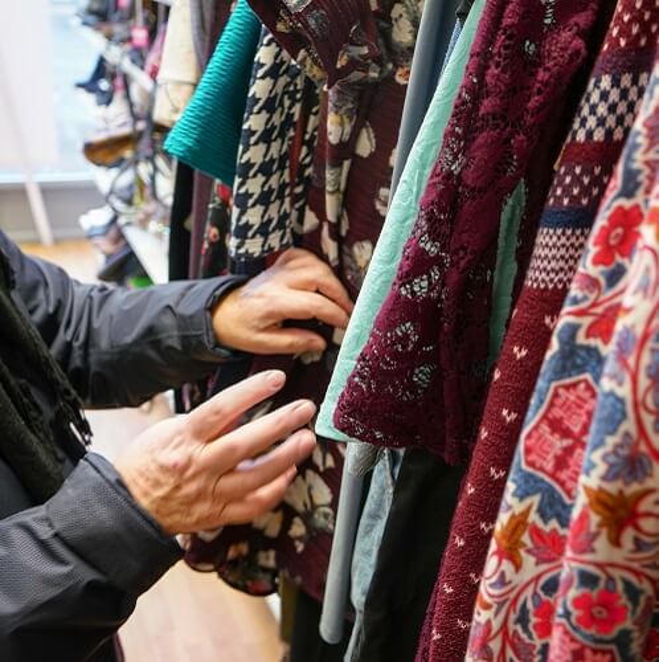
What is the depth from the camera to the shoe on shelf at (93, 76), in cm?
221.3
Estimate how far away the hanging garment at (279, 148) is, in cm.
76.1
